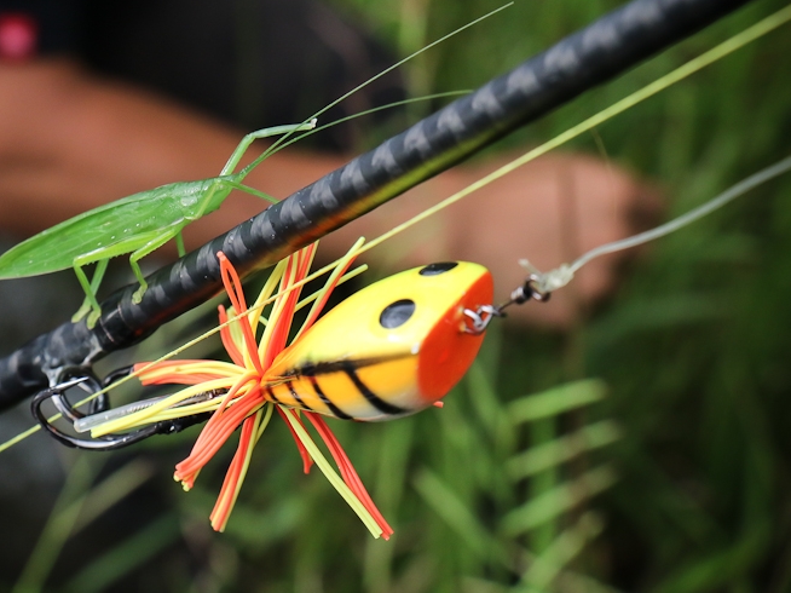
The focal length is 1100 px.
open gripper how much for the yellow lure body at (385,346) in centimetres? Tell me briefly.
It's about 2.2 cm across.
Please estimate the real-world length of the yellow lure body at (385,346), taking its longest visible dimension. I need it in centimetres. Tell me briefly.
close to 4.0 cm
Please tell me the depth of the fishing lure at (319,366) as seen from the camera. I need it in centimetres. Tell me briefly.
18.1 cm from the camera.
